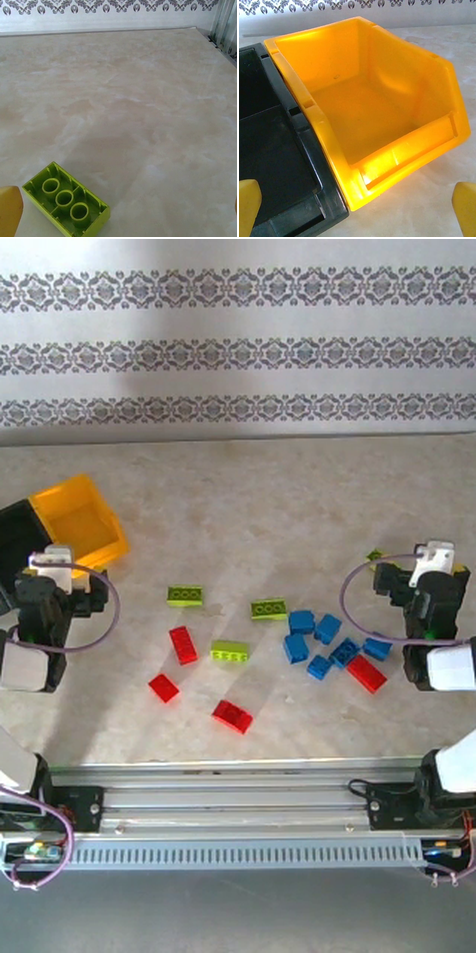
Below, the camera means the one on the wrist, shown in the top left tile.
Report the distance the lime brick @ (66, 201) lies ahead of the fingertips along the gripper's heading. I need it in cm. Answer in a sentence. Moving straight along its axis, the tool tip reaches the level of the lime brick @ (66, 201) after 5.4 cm.
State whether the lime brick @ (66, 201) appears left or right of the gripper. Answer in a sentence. Relative to my fingers, the lime brick @ (66, 201) is on my left.
